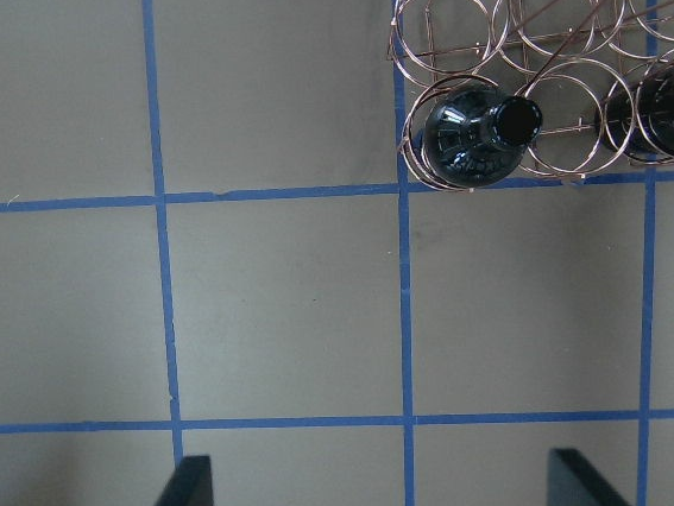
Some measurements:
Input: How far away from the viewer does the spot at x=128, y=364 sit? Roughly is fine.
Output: 578 mm, roughly.
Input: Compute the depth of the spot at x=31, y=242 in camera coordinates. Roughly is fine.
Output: About 570 mm.
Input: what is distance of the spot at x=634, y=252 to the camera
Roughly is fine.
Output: About 538 mm.
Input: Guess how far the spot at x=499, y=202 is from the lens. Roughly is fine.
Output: The depth is 540 mm.
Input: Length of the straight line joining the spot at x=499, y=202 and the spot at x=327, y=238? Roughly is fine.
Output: That's roughly 174 mm.
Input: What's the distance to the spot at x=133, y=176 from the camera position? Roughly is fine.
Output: Somewhere near 556 mm.
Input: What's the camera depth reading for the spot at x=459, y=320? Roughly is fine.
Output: 554 mm or so.
